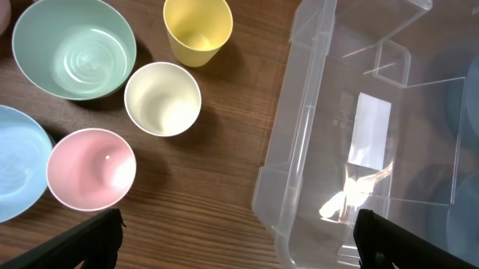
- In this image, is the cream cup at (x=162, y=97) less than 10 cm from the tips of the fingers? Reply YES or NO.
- NO
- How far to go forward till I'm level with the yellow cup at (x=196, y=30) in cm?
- 30.1 cm
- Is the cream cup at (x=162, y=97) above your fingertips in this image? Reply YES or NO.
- YES
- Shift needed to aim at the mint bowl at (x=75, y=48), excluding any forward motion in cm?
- Left 21.0 cm, up 3.6 cm
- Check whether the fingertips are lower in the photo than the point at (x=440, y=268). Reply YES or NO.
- NO
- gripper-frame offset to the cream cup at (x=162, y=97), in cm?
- Left 10.4 cm, down 2.6 cm, forward 24.4 cm
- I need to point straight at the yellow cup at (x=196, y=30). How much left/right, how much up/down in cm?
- Left 6.2 cm, up 5.5 cm
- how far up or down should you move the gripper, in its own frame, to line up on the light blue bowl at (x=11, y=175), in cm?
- Down 9.2 cm
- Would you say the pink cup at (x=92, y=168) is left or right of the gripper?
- Left
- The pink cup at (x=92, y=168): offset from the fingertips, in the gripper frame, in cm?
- Left 18.1 cm, down 9.4 cm, forward 17.6 cm
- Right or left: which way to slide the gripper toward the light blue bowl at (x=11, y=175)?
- Left
